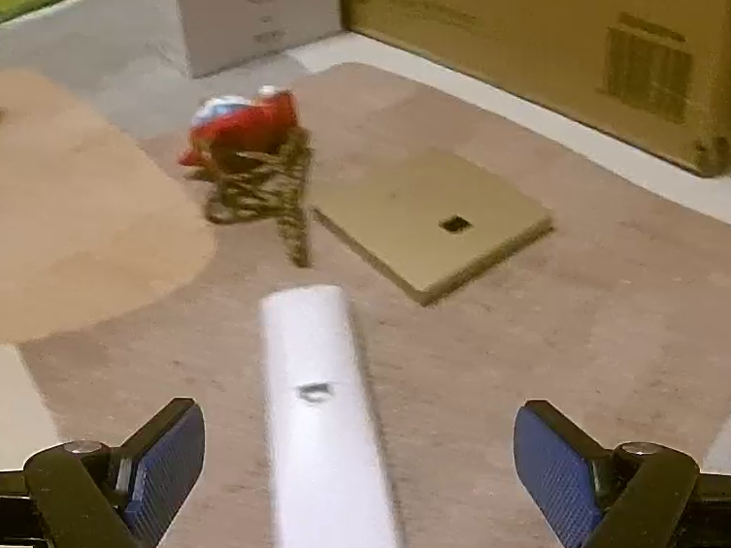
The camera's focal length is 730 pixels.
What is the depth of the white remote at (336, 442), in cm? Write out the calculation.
Physical size ≈ 4.0 cm
Edge pixels: (268, 452), (378, 437)
Apparent size = √((378 − 268)² + (452 − 437)²) = 111 px
Distance = focal length × physical size ÷ apparent size = 730 × 4.0 ÷ 111 = 26.3 cm
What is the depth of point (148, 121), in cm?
47.5
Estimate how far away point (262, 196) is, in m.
0.390
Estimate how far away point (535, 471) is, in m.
0.118
